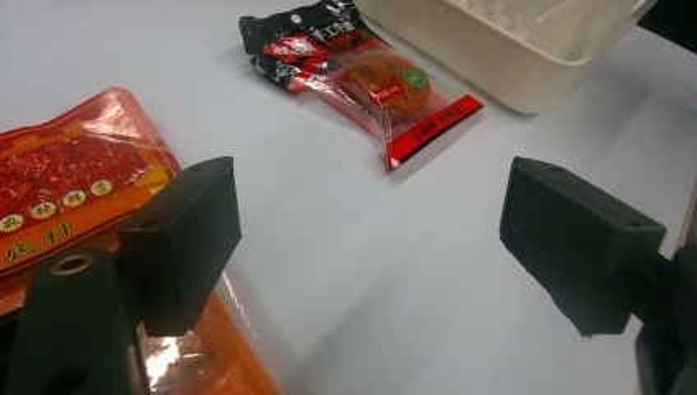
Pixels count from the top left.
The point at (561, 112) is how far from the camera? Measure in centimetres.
28.9
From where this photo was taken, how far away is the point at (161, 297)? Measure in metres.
0.073
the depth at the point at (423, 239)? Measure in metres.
0.189
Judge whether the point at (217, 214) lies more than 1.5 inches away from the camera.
Yes
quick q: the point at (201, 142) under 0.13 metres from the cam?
No
